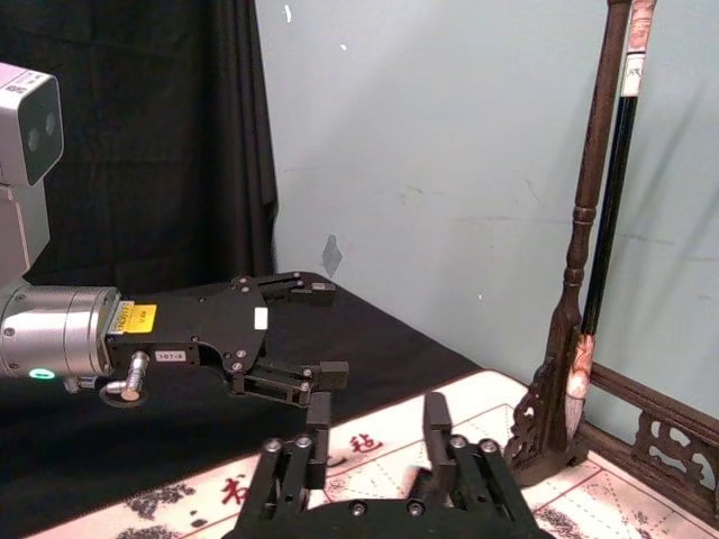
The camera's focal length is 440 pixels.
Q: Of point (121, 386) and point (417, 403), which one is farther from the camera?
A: Point (417, 403).
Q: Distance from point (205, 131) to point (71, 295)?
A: About 70 centimetres.
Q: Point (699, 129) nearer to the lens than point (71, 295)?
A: No.
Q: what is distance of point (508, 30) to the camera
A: About 44 centimetres.
